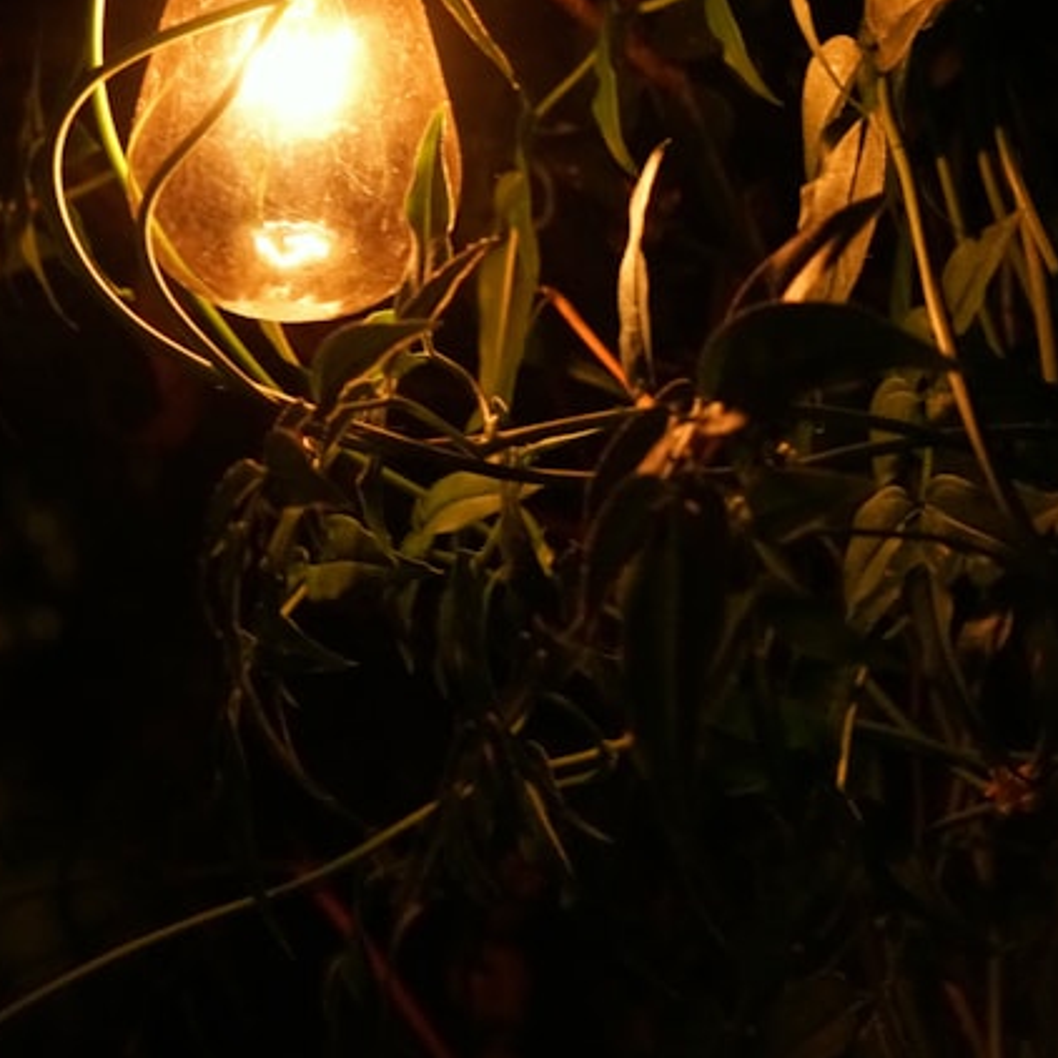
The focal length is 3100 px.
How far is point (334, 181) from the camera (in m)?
0.896
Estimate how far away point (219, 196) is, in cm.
89.6
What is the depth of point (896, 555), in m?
0.854
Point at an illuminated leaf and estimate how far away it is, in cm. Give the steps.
Position in the image: (836, 171)
Endpoints: (831, 302), (843, 36)
Apparent size = √((843 - 831)² + (302 - 36)²) = 266 px
True size ≈ 7.0 cm
Distance from the camera = focal length · true size / apparent size = 3100 · 7.0 / 266 = 81.6 cm
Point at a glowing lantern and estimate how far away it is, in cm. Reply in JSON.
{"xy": [289, 116], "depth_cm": 89.7}
